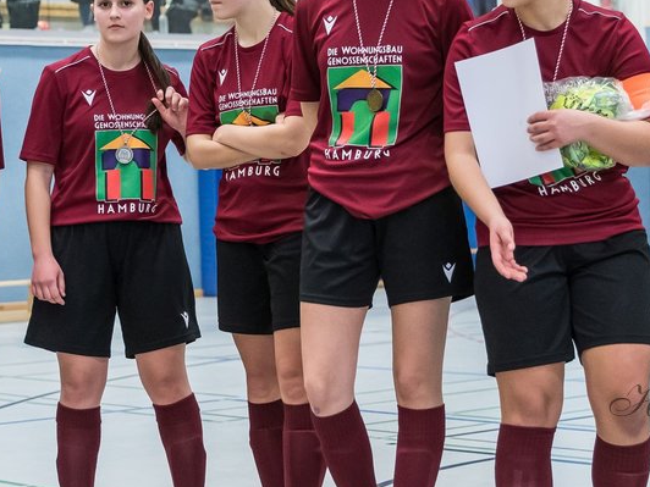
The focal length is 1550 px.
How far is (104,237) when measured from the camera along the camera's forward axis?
4401mm

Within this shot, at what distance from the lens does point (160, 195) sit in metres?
4.49

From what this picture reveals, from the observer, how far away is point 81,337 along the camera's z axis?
438 centimetres

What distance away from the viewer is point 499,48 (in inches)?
140

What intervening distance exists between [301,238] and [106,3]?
91 cm

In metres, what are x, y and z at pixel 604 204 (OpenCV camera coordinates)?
(0.63, -0.09, 3.52)

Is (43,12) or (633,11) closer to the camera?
(43,12)

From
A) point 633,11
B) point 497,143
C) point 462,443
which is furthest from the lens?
point 633,11

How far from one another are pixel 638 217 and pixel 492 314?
0.42 m

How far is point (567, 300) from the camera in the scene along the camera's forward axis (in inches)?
139

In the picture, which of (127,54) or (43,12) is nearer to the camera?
(127,54)

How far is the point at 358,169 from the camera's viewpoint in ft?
12.3

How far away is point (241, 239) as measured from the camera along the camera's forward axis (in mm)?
4246

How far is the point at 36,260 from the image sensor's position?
14.5ft

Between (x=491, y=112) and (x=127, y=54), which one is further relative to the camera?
(x=127, y=54)

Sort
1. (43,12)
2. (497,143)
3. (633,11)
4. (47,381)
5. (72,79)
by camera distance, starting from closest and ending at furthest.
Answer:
(497,143) → (72,79) → (47,381) → (43,12) → (633,11)

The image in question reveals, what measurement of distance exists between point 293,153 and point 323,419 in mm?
689

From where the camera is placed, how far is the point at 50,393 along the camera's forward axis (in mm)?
8371

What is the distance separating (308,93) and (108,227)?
2.69 feet

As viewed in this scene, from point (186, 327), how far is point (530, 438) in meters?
1.29

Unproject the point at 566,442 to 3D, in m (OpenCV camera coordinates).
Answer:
(0.92, 0.76, 5.98)

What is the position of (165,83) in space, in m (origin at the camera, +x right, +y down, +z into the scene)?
(-0.46, -0.47, 4.49)

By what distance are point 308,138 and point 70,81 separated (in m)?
0.85
